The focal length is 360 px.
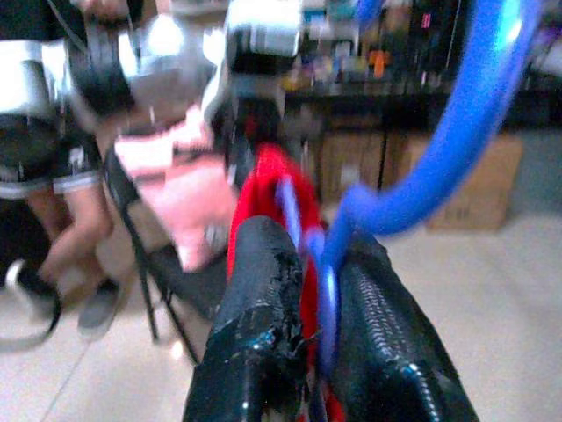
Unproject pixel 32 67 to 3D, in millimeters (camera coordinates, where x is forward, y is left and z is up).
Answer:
(289, 205, 115)

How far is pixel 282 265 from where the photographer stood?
0.07 m

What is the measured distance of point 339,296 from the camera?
68mm

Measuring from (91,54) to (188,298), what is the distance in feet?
2.19

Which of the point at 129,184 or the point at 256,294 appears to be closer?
the point at 256,294

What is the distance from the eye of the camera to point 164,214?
2.940ft

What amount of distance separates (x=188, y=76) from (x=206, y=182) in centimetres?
60.8

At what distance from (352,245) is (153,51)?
30.8cm

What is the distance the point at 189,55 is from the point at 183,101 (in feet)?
0.14

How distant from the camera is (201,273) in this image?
0.92 meters

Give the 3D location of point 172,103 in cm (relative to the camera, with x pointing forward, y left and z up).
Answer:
(34.3, 10.7, 10.1)

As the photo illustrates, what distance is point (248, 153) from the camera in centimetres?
28.4

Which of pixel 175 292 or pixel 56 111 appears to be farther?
pixel 175 292

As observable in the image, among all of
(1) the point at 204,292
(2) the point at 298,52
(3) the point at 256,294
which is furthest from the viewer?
(1) the point at 204,292

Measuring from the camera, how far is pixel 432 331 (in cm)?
6.2

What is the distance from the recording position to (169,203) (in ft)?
2.92

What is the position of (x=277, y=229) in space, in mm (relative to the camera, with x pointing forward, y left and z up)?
(82, 1, -5)

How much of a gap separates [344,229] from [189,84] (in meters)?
0.30

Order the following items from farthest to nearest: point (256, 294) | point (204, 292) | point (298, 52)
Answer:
point (204, 292), point (298, 52), point (256, 294)

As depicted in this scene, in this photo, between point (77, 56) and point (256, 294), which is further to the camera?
point (77, 56)

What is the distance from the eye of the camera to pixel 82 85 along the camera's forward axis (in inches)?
11.89

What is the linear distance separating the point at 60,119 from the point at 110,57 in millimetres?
70

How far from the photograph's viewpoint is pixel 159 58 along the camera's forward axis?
313 mm
